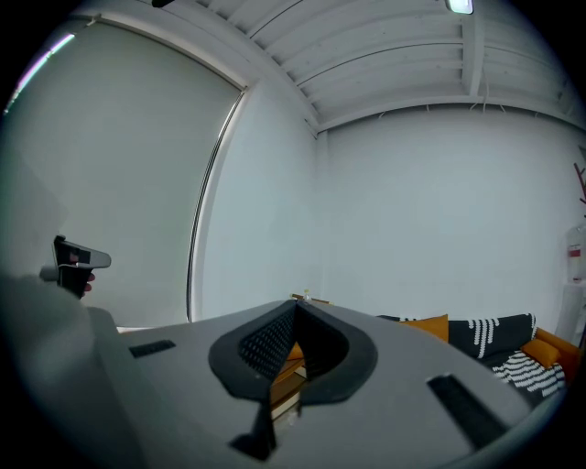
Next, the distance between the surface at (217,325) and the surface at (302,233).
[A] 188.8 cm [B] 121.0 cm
B
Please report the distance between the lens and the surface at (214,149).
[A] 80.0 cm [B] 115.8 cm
A
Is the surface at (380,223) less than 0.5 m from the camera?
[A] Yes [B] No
B
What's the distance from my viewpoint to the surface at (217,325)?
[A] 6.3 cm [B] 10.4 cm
A
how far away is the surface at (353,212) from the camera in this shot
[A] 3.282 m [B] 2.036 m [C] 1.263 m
C
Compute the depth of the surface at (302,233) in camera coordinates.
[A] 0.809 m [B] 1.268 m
B
